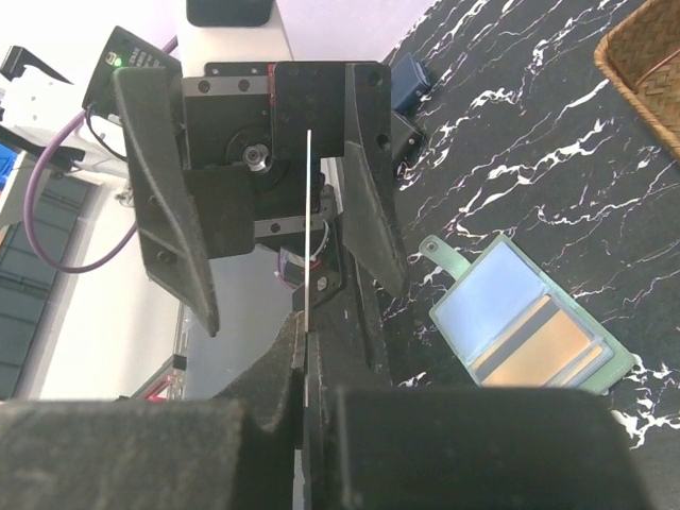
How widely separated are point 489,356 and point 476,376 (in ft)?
0.072

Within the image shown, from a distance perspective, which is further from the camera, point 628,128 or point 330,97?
point 628,128

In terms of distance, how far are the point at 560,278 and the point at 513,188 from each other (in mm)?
106

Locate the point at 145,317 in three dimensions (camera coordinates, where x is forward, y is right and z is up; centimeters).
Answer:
(241.7, -105.1, -33.5)

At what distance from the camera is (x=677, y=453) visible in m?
0.275

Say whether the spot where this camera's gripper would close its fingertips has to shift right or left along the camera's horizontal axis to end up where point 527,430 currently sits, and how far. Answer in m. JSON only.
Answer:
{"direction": "right", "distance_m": 0.029}

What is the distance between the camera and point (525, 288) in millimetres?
384

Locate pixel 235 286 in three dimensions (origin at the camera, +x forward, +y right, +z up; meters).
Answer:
(0.879, -0.203, -0.061)

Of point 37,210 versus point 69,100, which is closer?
point 69,100

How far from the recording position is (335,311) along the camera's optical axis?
596 millimetres

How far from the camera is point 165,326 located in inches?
97.07

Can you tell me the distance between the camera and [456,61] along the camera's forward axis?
581 mm

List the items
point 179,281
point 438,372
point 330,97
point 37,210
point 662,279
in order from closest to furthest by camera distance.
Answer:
point 179,281, point 330,97, point 662,279, point 438,372, point 37,210

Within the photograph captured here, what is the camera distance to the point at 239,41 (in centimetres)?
23.4

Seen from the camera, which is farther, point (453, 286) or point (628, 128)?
point (453, 286)

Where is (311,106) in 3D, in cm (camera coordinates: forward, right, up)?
(24.0, -1.5, 7.7)

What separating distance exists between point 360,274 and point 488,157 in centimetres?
20.4

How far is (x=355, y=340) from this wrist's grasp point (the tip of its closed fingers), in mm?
405

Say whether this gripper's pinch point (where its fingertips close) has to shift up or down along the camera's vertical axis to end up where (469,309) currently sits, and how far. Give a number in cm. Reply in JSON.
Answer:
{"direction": "down", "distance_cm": 3.0}

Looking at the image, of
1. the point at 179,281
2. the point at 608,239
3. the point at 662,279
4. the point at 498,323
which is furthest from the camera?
the point at 498,323

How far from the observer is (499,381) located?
1.195ft

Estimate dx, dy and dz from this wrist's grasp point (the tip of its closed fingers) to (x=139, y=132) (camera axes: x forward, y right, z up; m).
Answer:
(0.043, -0.069, 0.071)

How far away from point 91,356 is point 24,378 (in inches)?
11.28

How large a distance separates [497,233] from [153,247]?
1.060 feet

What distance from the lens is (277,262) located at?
76.2 cm

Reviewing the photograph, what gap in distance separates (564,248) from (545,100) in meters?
0.159

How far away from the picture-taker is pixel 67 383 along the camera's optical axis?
6.653ft
